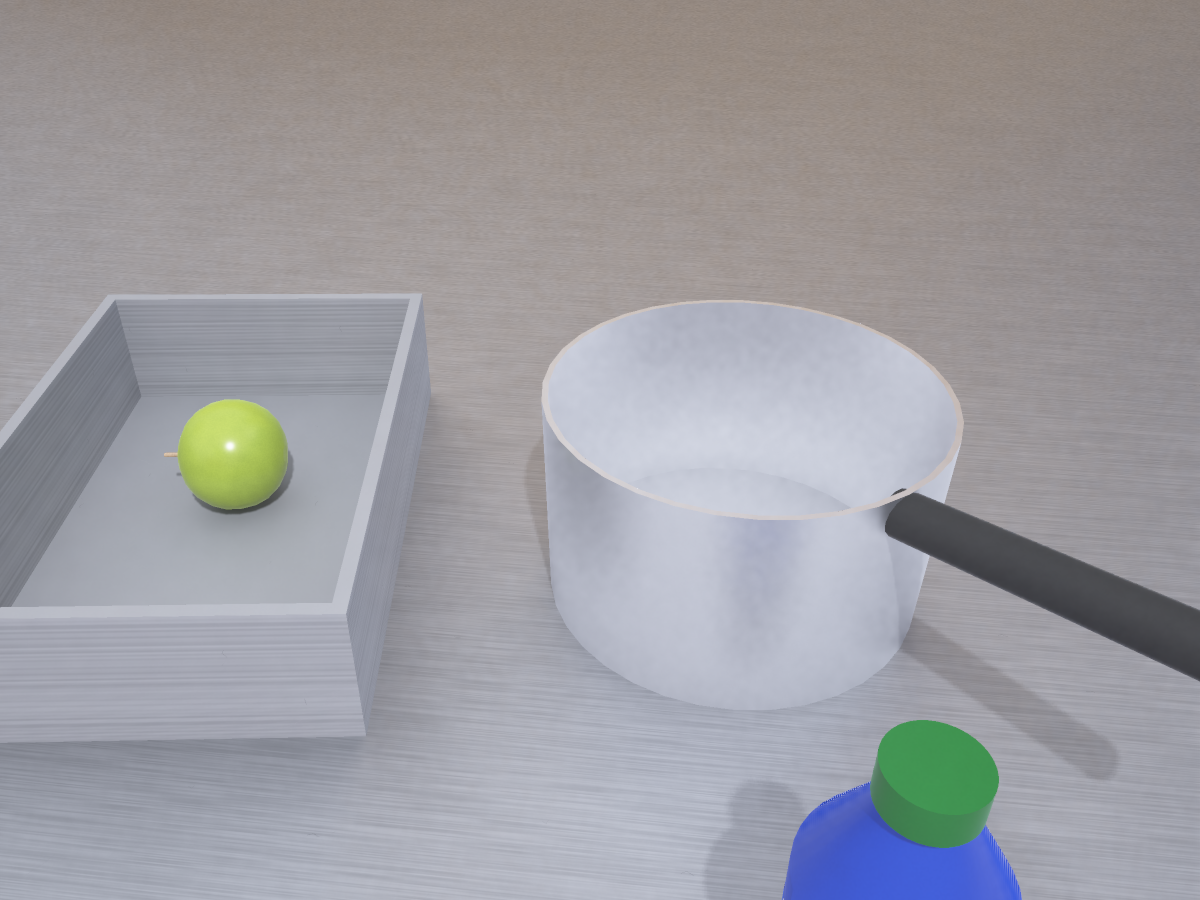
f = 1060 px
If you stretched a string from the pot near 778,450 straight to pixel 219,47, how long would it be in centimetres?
~120.9 cm

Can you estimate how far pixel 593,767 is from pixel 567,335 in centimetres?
~40.2 cm

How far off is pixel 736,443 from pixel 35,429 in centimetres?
~39.2 cm

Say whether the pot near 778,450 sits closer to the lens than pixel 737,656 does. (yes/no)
no

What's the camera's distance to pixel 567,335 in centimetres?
~80.0 cm

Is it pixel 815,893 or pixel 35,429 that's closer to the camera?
pixel 815,893

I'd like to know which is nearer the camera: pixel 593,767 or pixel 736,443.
pixel 593,767

